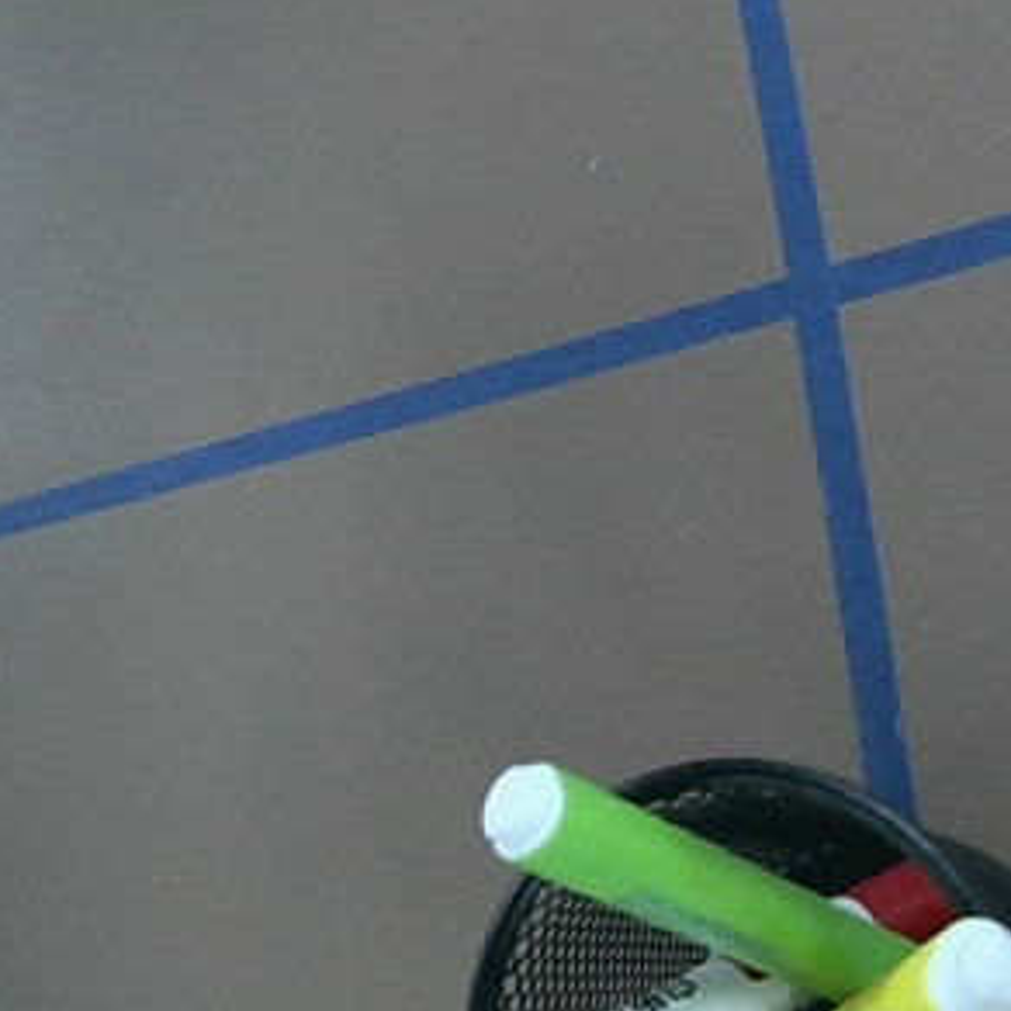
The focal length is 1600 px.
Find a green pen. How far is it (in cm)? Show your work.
Pixel: (552, 825)
Edge pixels: (672, 929), (713, 845)
Size in pixels = √((713 - 672)² + (929 - 845)²) = 93 px
Physical size ≈ 1.5 cm
Depth = focal length · physical size / size in pixels = 1600 · 1.5 / 93 = 25.8 cm
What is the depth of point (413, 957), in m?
0.374
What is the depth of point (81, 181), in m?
0.466
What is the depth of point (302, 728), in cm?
39.8
